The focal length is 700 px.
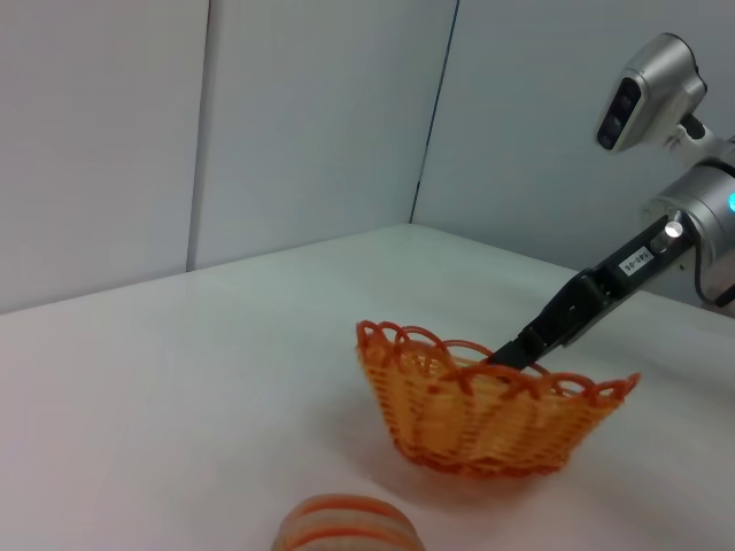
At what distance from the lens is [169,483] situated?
31.2 cm

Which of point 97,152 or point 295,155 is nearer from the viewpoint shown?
point 97,152

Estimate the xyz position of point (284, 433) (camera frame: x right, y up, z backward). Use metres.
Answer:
(-0.040, -0.082, -0.369)

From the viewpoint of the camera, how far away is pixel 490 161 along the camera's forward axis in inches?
34.04

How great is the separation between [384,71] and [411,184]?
17.5 centimetres

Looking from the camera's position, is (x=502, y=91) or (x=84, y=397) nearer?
(x=84, y=397)

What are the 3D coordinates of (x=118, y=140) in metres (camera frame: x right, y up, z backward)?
(-0.166, 0.095, -0.486)

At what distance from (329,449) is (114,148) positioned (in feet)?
0.867

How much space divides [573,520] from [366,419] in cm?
12.0

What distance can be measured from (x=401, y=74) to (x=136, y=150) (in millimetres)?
379

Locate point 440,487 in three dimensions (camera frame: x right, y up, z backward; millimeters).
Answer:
(40, -103, -346)

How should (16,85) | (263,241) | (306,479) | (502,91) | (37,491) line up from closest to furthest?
(37,491), (306,479), (16,85), (263,241), (502,91)

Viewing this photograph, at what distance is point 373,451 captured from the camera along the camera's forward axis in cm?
36.7

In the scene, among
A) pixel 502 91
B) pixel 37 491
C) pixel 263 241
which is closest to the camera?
pixel 37 491

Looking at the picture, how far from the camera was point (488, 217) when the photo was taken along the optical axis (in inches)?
34.56

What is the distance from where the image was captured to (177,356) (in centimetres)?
43.2

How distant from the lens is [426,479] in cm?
35.1

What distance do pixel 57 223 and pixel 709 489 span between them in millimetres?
426

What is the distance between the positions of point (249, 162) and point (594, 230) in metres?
0.432

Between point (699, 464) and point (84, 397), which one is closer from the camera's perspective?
point (84, 397)

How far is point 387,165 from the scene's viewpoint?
81.9cm

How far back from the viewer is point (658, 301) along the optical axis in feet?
2.473

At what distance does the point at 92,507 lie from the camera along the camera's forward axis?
28.9 centimetres
